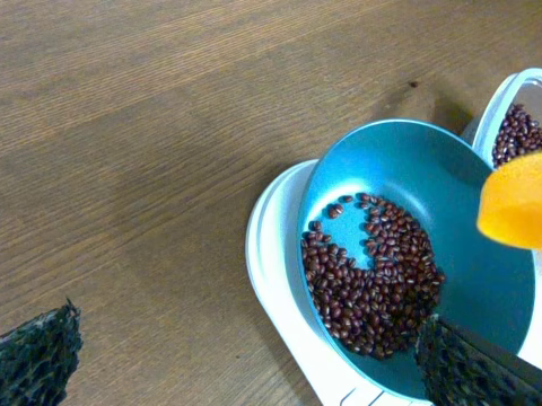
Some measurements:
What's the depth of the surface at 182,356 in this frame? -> 26 centimetres or so.
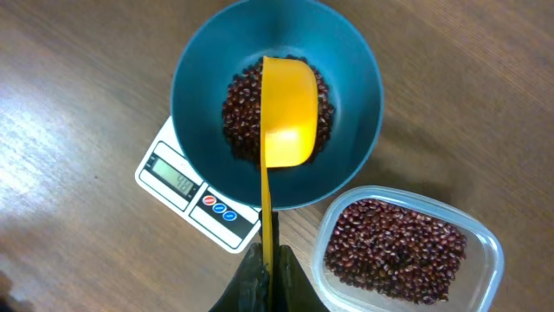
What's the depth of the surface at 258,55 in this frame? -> 28 centimetres or so.
